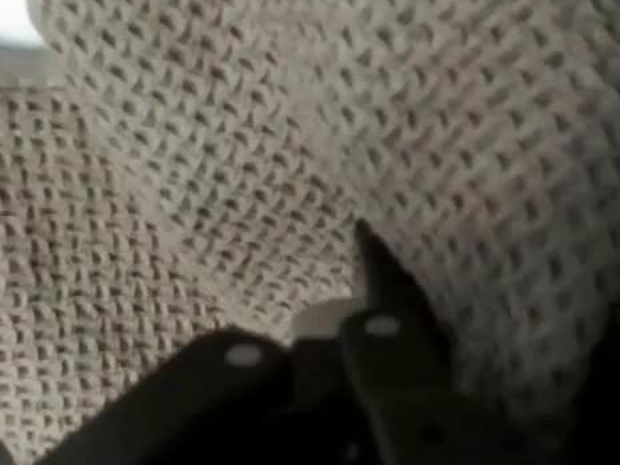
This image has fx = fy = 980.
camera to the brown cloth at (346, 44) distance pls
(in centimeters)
14.0cm

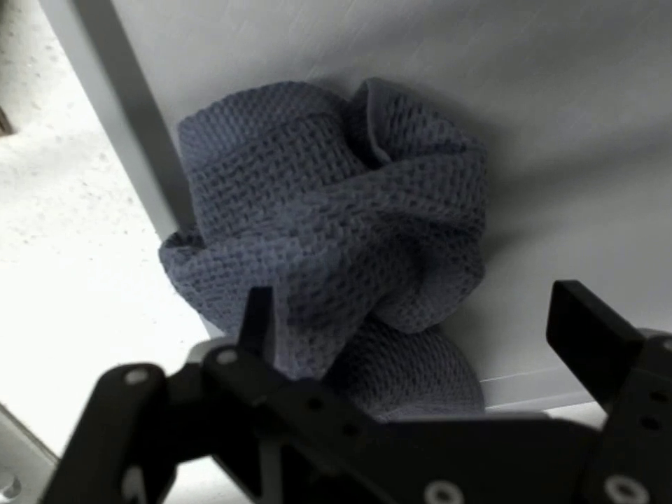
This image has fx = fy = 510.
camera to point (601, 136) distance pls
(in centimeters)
23.2cm

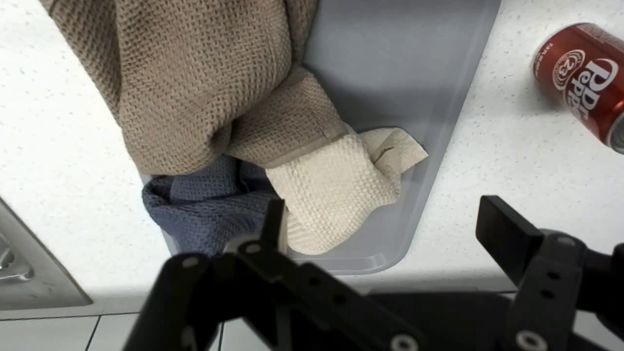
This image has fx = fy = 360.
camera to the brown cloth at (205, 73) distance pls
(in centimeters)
25.1cm

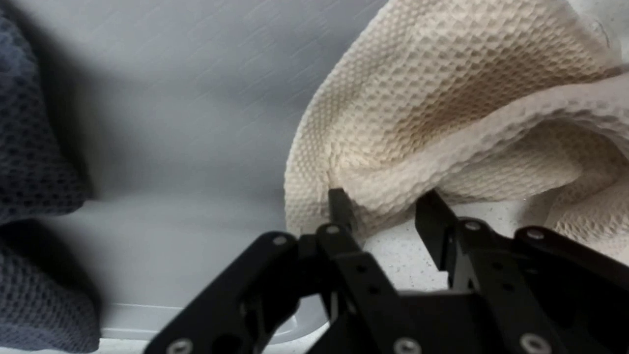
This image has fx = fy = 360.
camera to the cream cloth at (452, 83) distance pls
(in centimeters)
14.8cm

